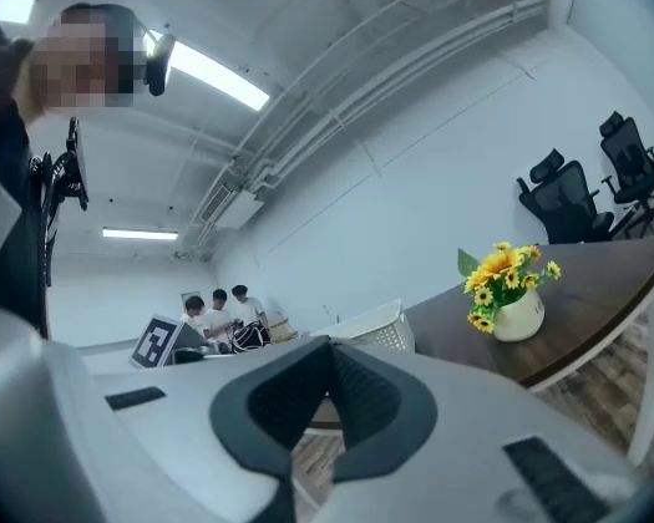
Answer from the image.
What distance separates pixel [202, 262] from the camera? It's roughly 406 centimetres from the lens.
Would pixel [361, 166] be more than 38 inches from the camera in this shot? Yes.
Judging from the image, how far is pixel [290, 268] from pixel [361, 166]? Straight line: 177 centimetres.
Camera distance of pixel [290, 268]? Roughly 283 centimetres from the viewpoint.
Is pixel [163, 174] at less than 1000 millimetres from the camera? No.
